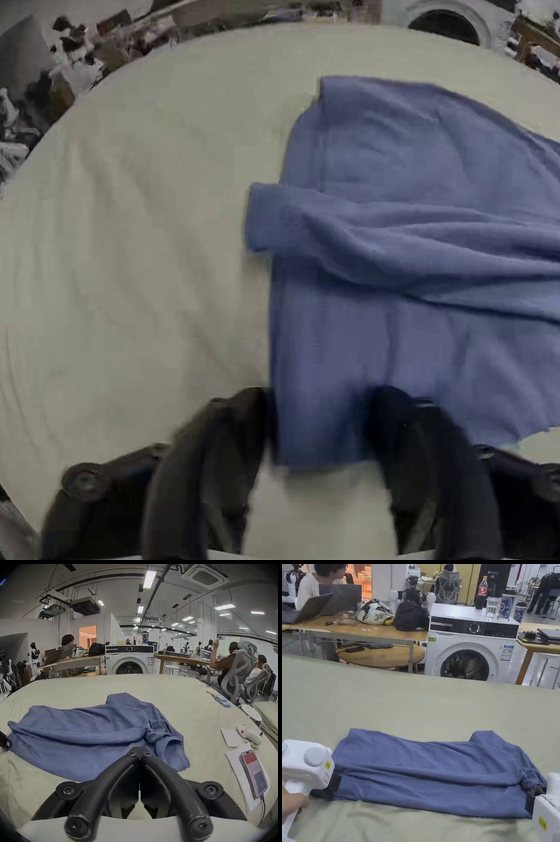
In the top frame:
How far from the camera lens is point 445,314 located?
131mm

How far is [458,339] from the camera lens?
123 millimetres

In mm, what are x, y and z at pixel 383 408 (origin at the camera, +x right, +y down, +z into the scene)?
(50, 65, 104)

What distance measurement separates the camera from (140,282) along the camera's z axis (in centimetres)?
13.8

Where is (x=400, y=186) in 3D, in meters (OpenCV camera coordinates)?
(0.073, -0.058, 0.131)

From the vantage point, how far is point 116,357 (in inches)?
4.89

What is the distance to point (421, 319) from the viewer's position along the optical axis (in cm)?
13.2

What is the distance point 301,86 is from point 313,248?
188 mm

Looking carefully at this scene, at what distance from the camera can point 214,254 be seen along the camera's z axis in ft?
0.444

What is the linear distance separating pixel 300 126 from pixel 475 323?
18.7cm

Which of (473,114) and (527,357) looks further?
(473,114)

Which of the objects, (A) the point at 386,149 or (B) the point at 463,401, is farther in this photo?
(A) the point at 386,149

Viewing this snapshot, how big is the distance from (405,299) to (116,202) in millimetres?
232

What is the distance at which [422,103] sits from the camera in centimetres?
14.1

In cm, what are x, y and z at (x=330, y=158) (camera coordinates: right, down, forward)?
(3.1, -8.0, 14.5)

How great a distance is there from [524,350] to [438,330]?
0.076 m

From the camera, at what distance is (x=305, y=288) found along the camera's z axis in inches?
5.83

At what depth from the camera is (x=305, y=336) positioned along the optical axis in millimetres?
137

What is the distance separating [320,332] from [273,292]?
1.46 inches

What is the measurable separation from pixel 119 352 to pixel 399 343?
16.8cm
